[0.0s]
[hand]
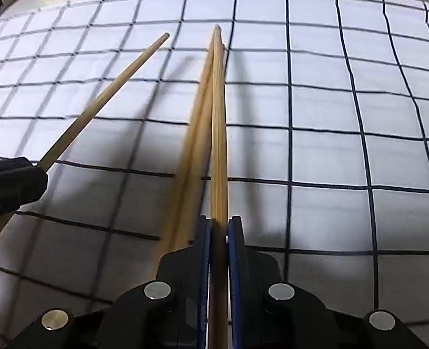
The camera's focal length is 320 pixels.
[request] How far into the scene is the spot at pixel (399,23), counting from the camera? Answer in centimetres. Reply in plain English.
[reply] I'd say 24.0 cm.
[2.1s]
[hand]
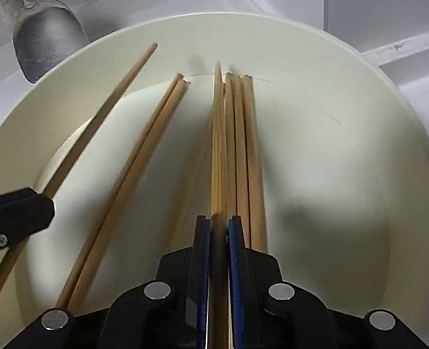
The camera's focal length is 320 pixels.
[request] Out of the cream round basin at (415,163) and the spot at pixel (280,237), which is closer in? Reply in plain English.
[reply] The cream round basin at (415,163) is in front.
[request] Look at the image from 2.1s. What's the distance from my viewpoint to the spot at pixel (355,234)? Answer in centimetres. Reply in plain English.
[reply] Approximately 17.3 cm.
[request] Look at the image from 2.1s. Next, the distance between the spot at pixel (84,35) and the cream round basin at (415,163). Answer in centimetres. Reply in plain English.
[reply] Looks like 34.2 cm.
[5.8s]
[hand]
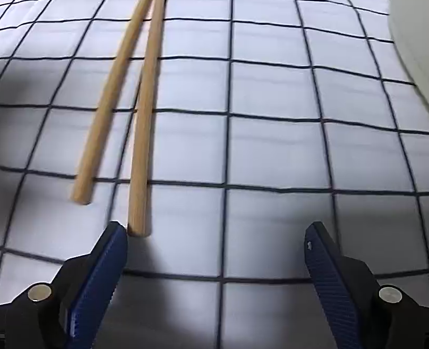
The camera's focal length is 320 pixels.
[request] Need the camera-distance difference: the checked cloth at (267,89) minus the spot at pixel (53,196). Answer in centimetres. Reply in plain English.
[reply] About 3.3 cm.
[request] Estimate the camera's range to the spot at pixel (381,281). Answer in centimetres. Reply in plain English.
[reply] Estimated at 11.7 cm.
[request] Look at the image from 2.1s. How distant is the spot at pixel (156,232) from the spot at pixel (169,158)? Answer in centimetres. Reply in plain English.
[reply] Looks like 5.5 cm.
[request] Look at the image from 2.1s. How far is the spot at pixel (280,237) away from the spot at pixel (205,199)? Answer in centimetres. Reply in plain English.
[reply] They're about 5.3 cm apart.
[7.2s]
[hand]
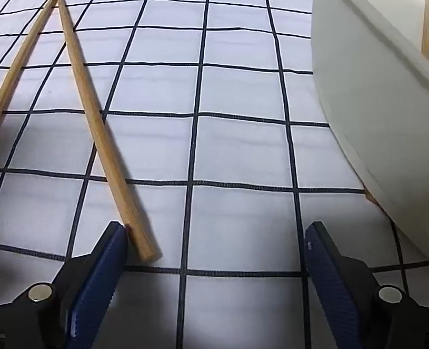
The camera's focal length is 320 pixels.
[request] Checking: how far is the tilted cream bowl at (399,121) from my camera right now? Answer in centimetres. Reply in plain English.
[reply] 9.2 cm.
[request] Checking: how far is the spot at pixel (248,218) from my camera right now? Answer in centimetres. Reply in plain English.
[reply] Around 13.3 cm.
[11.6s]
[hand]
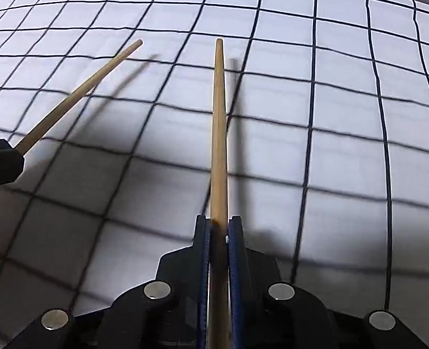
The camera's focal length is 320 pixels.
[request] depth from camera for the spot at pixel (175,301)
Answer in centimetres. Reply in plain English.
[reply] Its depth is about 7.4 cm.
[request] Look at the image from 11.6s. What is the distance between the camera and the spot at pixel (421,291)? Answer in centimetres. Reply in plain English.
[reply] Close to 12.8 cm.
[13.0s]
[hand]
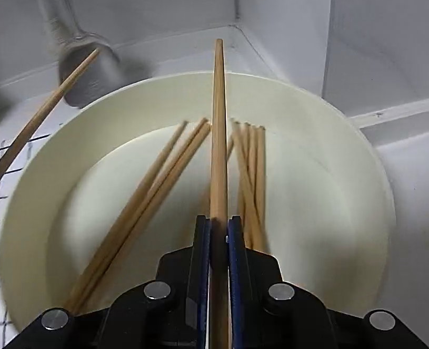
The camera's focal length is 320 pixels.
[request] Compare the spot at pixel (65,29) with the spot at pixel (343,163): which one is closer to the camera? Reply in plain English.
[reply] The closer one is the spot at pixel (343,163).
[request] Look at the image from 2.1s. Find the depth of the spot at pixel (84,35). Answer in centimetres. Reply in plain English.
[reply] 32.0 cm or so.
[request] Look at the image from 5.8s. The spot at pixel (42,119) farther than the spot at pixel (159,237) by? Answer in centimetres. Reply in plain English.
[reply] The gap is 2.5 cm.
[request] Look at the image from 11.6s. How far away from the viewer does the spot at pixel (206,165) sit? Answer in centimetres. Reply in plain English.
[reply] Around 17.0 cm.
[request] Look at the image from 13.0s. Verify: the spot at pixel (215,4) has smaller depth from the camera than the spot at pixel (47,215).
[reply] No
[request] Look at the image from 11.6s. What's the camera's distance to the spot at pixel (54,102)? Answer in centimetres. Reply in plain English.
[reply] That's 20.0 cm.
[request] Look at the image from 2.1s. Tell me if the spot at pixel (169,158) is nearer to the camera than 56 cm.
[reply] Yes
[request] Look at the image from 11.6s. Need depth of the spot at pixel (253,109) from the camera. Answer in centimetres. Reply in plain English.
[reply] It's about 18.8 cm away.
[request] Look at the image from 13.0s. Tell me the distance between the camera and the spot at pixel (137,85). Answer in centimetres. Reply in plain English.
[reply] It's 30.2 cm away.
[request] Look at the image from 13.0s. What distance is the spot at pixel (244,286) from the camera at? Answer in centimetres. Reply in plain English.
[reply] I'd say 8.0 cm.
